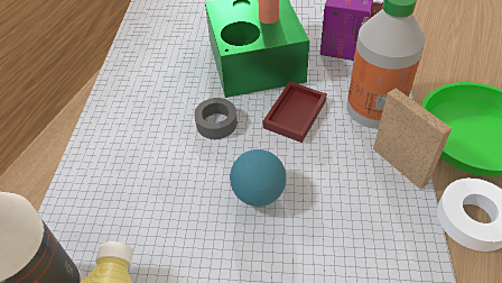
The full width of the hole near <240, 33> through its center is 4.9 centimeters.
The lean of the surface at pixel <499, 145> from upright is 90 degrees.
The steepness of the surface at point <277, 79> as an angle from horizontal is 90 degrees.
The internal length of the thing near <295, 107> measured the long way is 6.5 centimeters.
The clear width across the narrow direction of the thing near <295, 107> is 4.1 centimeters.
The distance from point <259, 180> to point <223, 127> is 10.7 centimeters.
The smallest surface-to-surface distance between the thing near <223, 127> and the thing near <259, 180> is 5.8 centimeters.
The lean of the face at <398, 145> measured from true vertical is 0 degrees.
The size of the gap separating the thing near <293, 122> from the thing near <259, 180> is 5.5 centimeters.
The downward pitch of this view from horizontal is 51 degrees.
